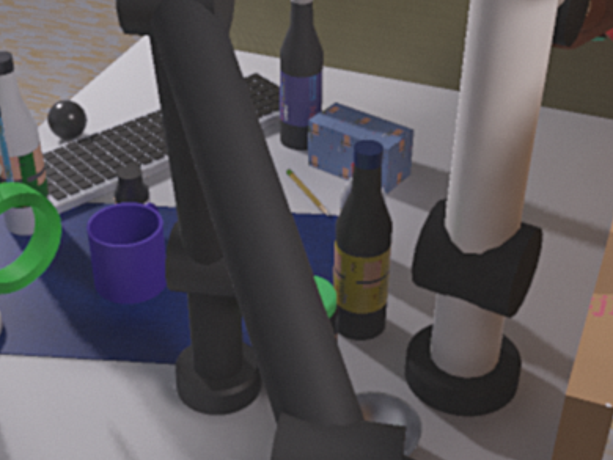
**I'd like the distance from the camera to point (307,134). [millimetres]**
Close to 1475 mm.

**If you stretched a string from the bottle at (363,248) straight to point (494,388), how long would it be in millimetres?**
It's about 193 mm.

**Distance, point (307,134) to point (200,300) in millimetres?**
Around 525 mm, point to point.

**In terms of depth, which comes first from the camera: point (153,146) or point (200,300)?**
Point (200,300) is the nearer one.

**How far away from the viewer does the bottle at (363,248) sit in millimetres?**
Approximately 1088 mm.

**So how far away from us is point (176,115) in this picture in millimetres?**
It's roughly 841 mm from the lens.

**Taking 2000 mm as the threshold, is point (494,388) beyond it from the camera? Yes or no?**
no

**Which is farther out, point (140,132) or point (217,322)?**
Point (140,132) is further.

